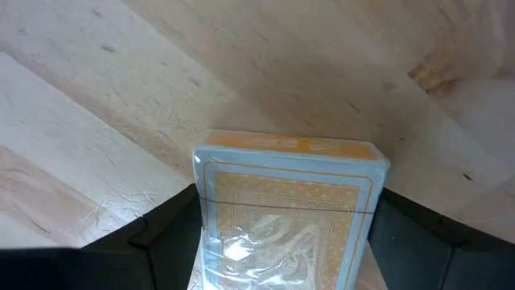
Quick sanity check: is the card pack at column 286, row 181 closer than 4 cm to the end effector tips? yes
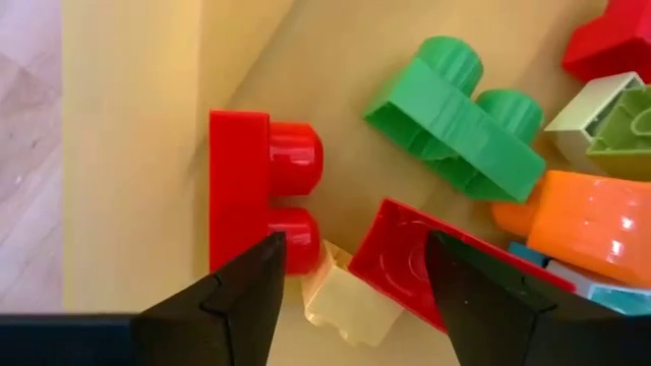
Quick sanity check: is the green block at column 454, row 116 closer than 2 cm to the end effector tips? no
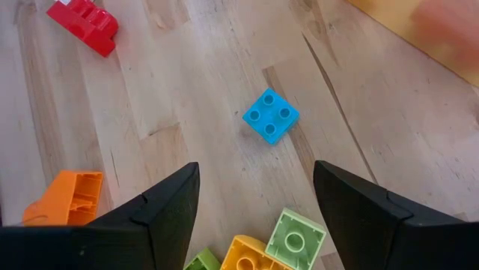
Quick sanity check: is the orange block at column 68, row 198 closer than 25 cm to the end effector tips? yes
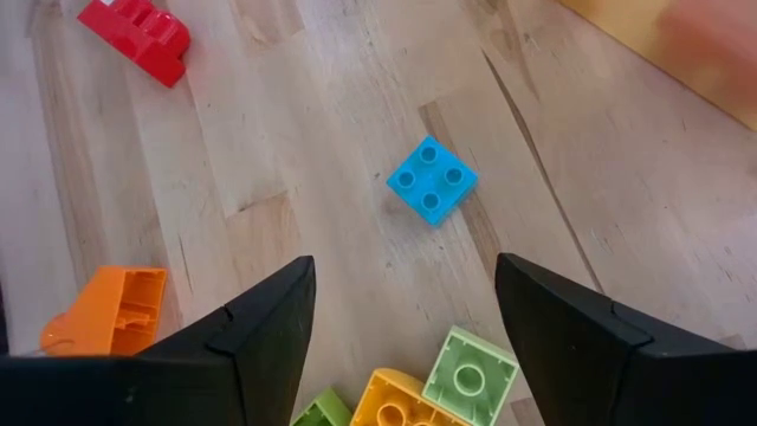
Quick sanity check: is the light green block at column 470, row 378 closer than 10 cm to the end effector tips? yes
